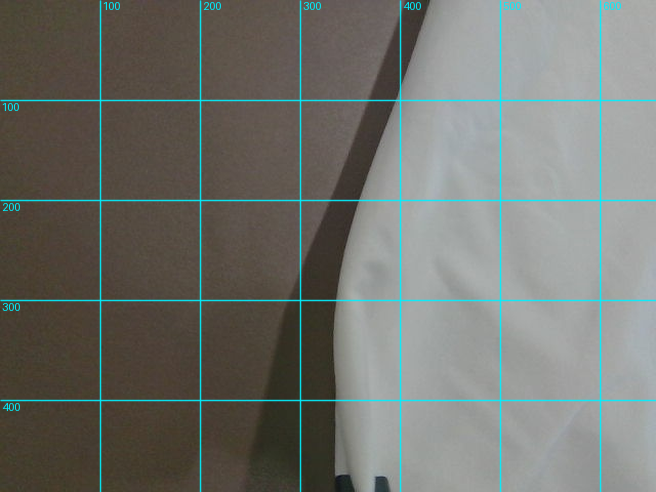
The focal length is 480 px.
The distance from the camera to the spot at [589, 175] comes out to 22.8 cm.
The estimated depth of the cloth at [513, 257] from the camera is 20.2 cm.
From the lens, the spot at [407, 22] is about 18.8 cm away.
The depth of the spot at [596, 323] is 22.4 cm.
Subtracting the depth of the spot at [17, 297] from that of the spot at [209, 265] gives 2.3 cm.
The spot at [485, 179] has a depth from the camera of 19.9 cm.
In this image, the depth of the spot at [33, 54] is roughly 12.9 cm.
